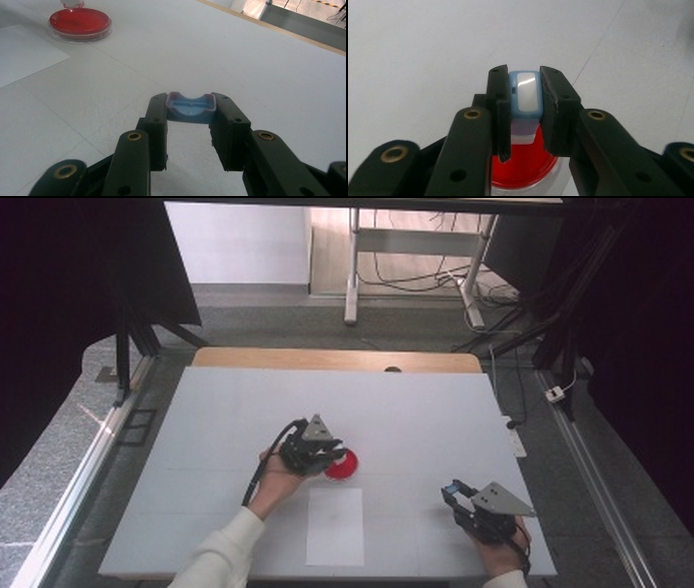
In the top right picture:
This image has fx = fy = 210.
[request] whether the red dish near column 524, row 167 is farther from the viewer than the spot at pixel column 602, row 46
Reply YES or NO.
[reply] NO
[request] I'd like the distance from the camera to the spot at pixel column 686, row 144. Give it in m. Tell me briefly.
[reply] Looks like 0.069 meters.
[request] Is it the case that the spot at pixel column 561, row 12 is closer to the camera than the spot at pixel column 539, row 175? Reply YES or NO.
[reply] NO
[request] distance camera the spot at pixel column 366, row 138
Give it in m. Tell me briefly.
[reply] Depth: 0.166 meters.
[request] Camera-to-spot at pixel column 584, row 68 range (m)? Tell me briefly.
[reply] Maybe 0.210 meters.
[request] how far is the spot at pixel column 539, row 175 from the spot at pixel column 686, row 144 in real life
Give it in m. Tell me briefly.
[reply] ~0.093 meters
